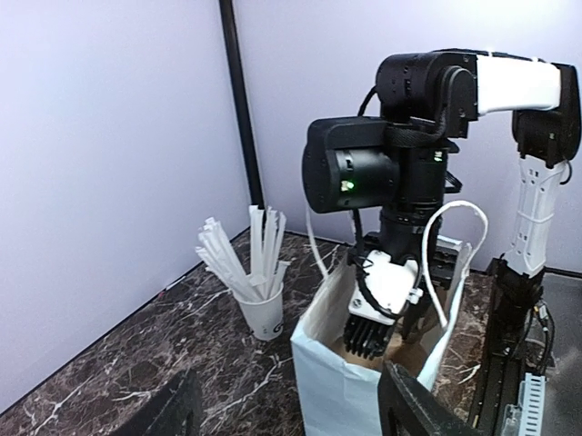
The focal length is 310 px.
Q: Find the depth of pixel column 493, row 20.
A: The camera is 0.443 metres from pixel column 493, row 20.
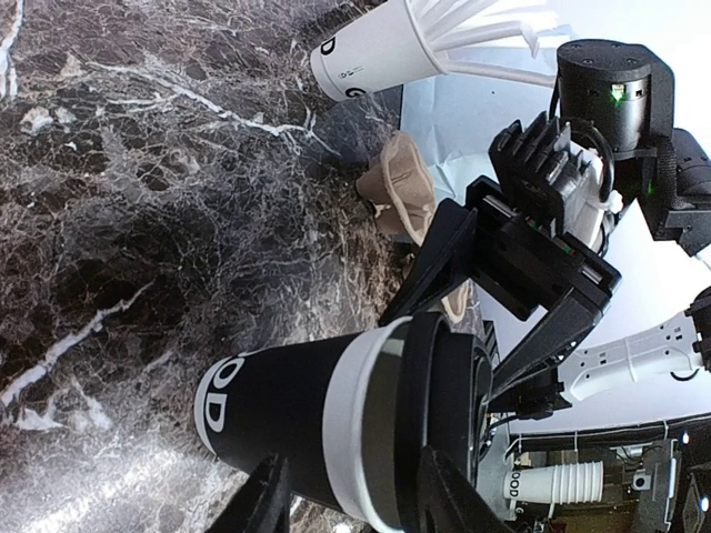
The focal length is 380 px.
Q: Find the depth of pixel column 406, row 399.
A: The camera is 0.108 metres from pixel column 406, row 399.
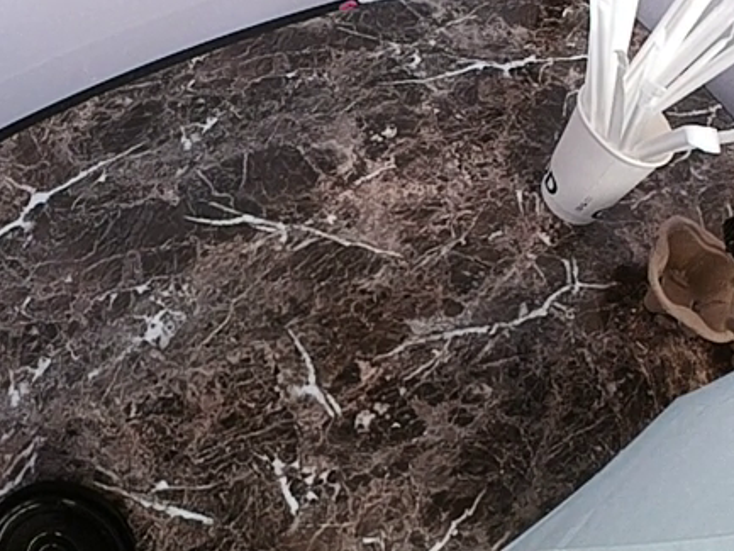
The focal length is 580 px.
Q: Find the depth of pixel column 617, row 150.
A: The camera is 0.394 metres from pixel column 617, row 150.
